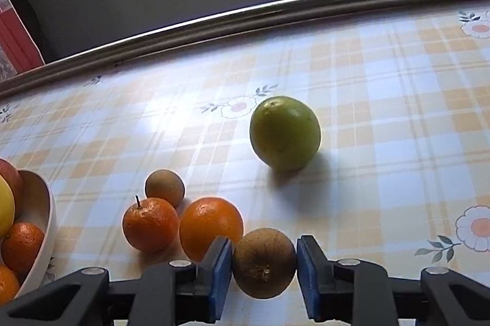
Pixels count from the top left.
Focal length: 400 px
- If this image were projected onto a see-through screen, is the smaller brown fruit seen at (165, 187) on the right or left for viewers behind the screen?
A: right
B: left
- A: right
- To slide the smaller brown fruit seen at (165, 187) until it touches the green fruit seen at (286, 133), which way, right or left, must the smaller brown fruit seen at (165, 187) be pushed as seen in the image?
A: right
B: left
- A: right
- Is the bowl seen at (37, 199) farther from the right or left edge of the photo?
A: left
B: right
- B: right
